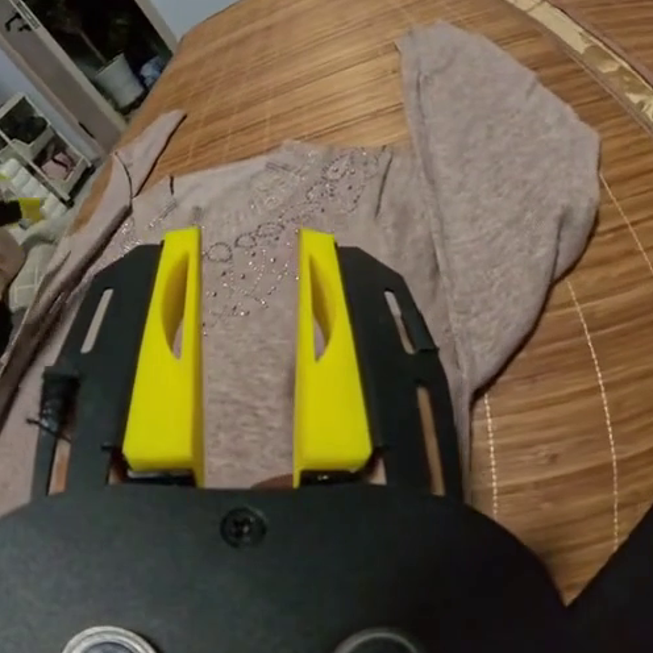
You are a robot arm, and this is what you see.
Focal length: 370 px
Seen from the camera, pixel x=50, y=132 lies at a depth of 167 cm.
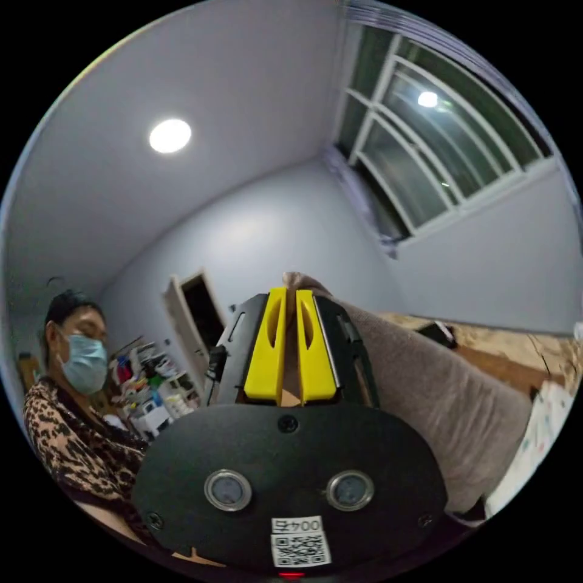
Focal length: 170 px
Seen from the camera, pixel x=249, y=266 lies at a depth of 255 cm.
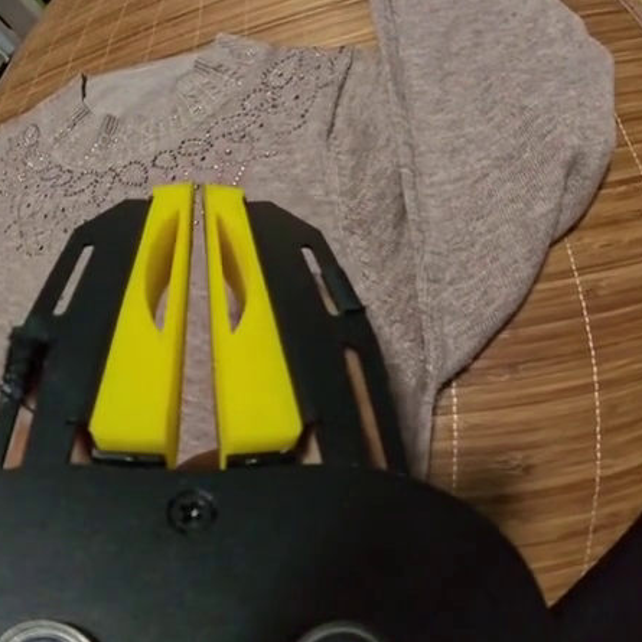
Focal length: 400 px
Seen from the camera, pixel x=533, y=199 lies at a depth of 19 cm.
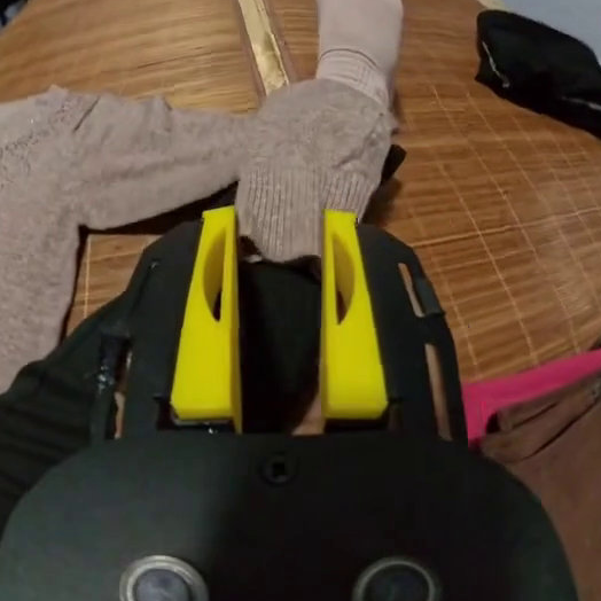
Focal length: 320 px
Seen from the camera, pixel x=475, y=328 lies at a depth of 28 cm.
